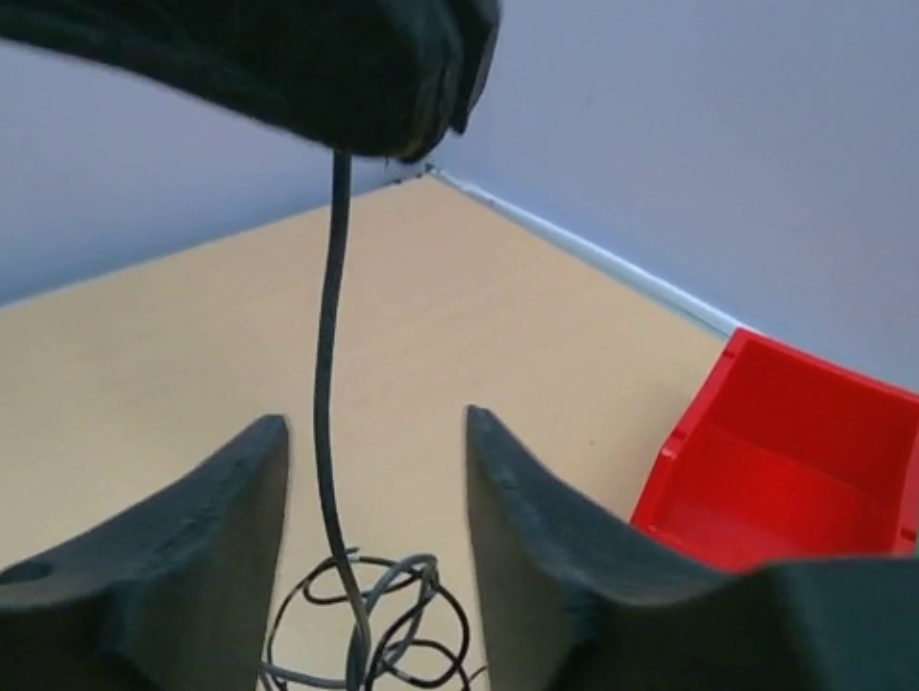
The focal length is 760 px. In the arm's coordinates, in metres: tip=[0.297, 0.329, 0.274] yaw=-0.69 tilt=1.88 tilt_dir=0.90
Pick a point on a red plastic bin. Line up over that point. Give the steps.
Red plastic bin: at (796, 459)
Going straight down, the gripper lands: below the picture
Error right in the picture ≈ 0.273 m
Error up in the picture ≈ 0.257 m
Picture right, in the arm's axes = (cos(yaw), sin(yaw)) = (cos(-0.69), sin(-0.69)) = (0.771, -0.637)
Picture up, in the arm's axes = (-sin(yaw), cos(yaw)) = (0.637, 0.771)
Move = error right · picture right + error up · picture up = 0.273 · (0.771, -0.637) + 0.257 · (0.637, 0.771) = (0.374, 0.024) m
Target = tip + move = (0.297, 0.329) + (0.374, 0.024) = (0.671, 0.353) m
Length of the move = √(0.374² + 0.024²) = 0.375 m
Lined up before the move (within 0.02 m)? 0.375 ≥ 0.02, so no
